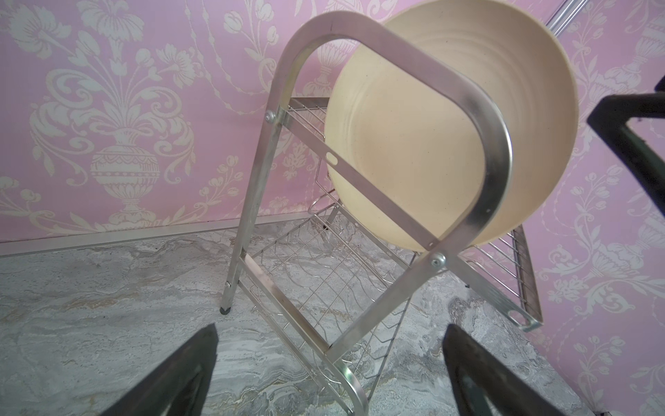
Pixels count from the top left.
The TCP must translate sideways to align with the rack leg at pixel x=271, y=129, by 4.6 cm to the left.
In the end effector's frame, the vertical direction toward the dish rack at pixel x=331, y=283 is down.
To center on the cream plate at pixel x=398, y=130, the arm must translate right.
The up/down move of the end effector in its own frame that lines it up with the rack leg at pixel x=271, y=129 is 5.3 cm up.
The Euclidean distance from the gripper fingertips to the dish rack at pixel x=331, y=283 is 43.2 cm.
